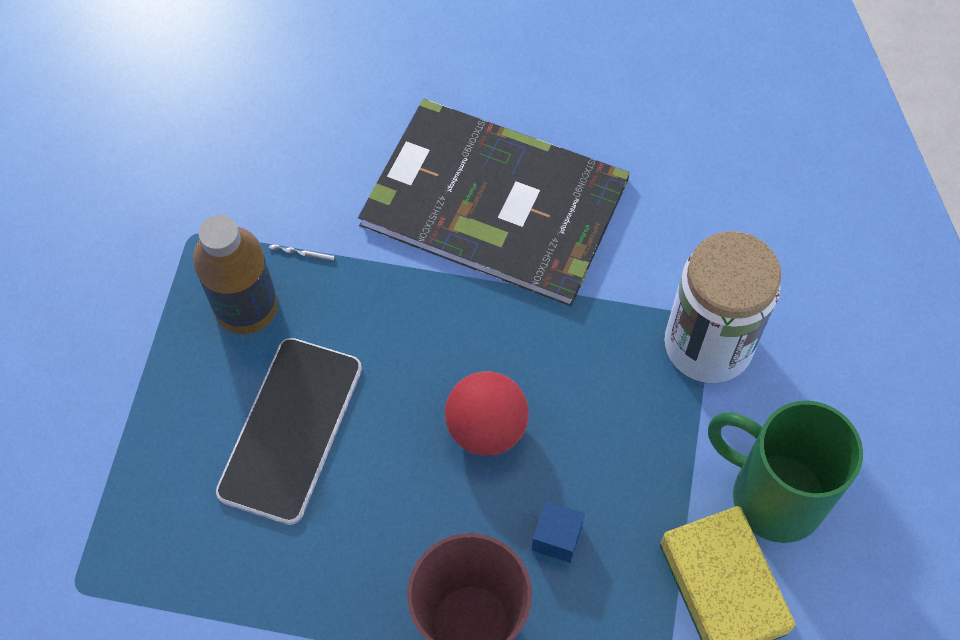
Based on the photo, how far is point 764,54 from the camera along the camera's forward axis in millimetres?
1225

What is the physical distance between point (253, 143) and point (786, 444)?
21.31 inches

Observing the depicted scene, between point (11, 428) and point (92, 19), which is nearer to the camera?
point (11, 428)

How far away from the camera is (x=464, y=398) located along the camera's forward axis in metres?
1.01

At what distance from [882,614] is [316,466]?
1.488ft

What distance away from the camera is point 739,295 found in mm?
964

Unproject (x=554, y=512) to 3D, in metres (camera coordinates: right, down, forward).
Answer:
(0.057, 0.148, 0.997)

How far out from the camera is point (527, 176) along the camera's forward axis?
1150mm

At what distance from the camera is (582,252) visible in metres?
1.12

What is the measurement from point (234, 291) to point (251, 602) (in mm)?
242

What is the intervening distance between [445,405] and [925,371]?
402 mm

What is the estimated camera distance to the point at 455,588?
3.270ft

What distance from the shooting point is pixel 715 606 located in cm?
96.6

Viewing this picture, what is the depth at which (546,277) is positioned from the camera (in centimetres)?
110.6

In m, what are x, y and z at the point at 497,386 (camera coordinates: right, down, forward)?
(0.014, 0.052, 1.009)

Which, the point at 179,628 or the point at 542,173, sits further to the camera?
the point at 542,173

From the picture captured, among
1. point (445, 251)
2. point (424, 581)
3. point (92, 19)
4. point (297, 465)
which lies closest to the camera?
point (424, 581)
